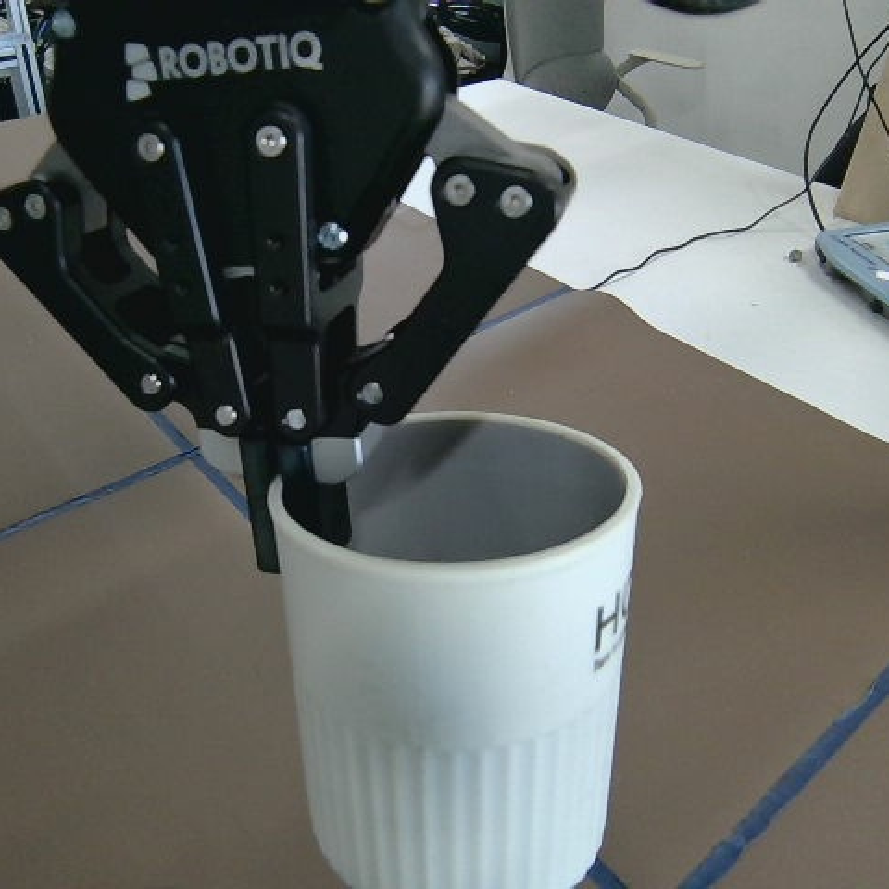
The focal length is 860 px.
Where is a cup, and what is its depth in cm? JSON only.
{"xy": [456, 638], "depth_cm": 17.5}
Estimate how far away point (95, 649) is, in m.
0.477
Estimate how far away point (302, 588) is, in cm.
18.9
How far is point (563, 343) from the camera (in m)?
0.724
